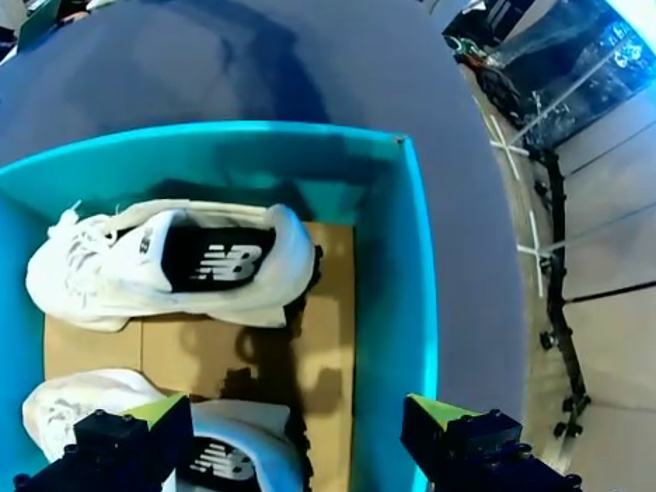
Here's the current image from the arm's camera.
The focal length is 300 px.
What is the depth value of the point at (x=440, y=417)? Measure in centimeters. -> 7.7
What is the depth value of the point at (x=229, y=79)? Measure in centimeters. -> 35.6
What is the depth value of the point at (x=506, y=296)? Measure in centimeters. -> 32.6
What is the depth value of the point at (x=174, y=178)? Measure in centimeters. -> 20.8
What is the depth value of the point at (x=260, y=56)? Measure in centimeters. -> 37.9
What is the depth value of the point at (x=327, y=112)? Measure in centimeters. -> 35.8
